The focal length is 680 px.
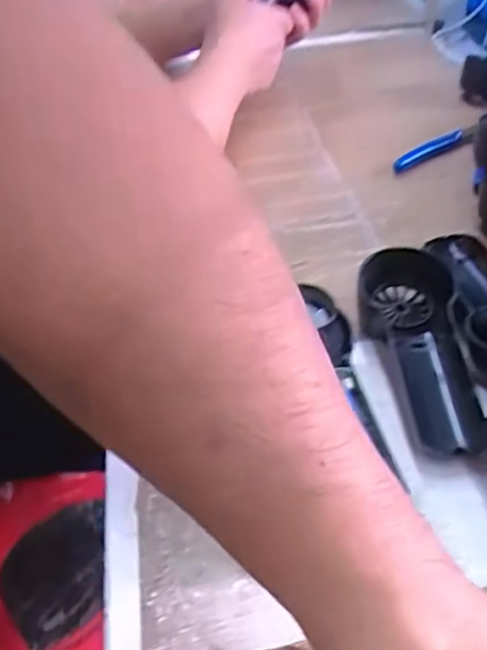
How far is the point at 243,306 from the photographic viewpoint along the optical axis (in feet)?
0.572

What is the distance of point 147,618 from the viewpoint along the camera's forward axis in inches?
12.03

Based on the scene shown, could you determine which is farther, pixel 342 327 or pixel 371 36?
pixel 371 36

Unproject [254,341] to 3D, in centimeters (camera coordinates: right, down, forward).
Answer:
(0.3, 0.4, 17.4)

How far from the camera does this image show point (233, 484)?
0.176 meters

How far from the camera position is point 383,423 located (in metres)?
0.380

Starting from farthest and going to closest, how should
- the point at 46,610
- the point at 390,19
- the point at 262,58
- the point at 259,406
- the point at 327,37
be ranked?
the point at 46,610 → the point at 390,19 → the point at 327,37 → the point at 262,58 → the point at 259,406

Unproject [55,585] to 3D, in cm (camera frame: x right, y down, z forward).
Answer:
(-31.0, 43.2, 111.1)

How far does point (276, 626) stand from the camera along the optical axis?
292 mm

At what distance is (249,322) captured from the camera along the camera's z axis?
174mm

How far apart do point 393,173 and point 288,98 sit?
18.4cm

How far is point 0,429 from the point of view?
61.5 cm

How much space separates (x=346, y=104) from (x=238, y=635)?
0.556 metres

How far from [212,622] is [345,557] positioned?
0.151 meters

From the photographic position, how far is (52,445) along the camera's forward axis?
2.050ft

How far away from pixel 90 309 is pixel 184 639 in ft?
0.637

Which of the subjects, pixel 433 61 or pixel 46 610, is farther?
pixel 46 610

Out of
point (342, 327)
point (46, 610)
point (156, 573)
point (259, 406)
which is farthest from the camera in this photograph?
point (46, 610)

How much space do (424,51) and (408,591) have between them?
2.494 ft

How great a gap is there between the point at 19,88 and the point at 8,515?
2.162 ft

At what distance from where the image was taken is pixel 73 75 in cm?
21.5

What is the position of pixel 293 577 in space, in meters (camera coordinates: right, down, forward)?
(0.013, 0.068, 0.179)

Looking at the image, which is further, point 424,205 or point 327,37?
point 327,37
